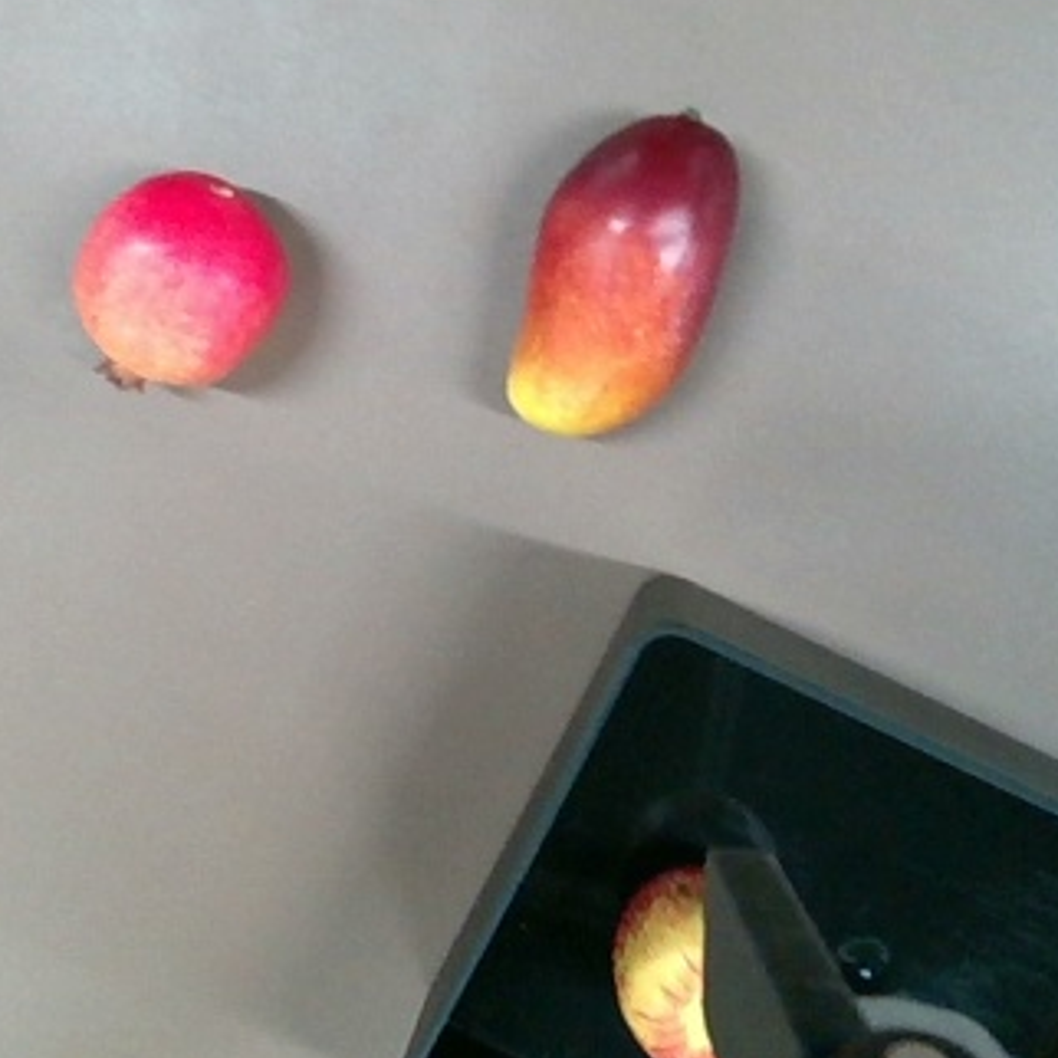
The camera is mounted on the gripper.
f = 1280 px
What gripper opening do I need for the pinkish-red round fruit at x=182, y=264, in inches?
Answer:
Around 3.0 in.
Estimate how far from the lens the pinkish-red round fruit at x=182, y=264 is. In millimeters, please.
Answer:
Around 448 mm.
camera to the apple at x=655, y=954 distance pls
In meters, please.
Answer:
Around 0.467 m.
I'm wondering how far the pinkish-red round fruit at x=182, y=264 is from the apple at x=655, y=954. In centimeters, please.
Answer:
Around 30.4 cm.
